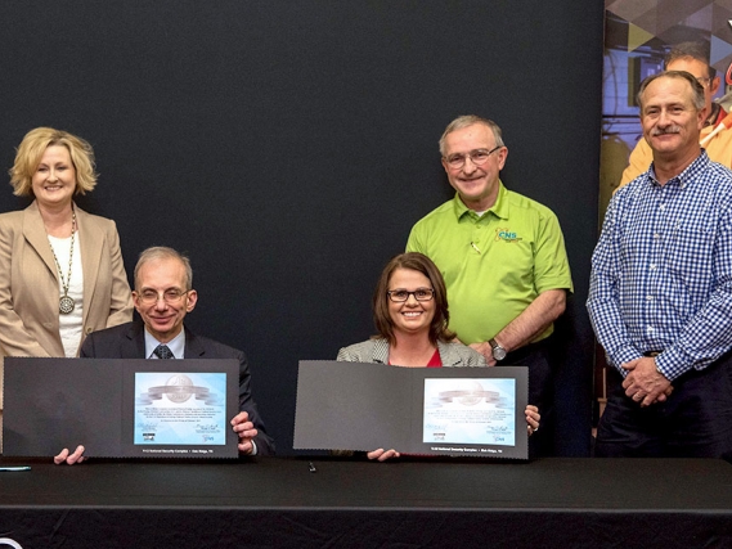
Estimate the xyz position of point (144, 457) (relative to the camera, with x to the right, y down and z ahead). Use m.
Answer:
(-0.53, 0.44, 2.17)

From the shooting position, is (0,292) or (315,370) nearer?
(315,370)

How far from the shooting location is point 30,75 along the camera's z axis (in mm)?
3757

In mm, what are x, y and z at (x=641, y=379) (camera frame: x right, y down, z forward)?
(847, 325, 2795)

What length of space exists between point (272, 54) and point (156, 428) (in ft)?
6.78

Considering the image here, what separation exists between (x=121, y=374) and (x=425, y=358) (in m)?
0.96

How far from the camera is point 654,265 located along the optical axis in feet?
9.39

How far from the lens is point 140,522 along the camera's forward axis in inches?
71.1

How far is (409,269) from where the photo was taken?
2761 mm

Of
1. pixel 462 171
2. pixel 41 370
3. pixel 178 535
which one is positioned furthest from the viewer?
pixel 462 171

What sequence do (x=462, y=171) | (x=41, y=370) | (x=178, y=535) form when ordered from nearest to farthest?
(x=178, y=535), (x=41, y=370), (x=462, y=171)

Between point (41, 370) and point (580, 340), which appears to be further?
point (580, 340)

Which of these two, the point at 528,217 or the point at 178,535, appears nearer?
the point at 178,535

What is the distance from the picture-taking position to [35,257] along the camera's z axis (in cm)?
337

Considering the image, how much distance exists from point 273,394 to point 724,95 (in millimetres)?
2157

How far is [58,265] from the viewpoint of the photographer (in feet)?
11.1

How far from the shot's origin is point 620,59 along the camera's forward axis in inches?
140

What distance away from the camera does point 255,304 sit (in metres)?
3.83

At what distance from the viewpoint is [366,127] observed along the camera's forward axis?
3.79 meters

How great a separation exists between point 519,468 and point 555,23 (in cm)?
220

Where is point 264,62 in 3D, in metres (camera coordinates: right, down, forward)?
(-0.42, -0.88, 3.78)

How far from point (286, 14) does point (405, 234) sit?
3.41 feet

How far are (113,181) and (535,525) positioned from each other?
101 inches
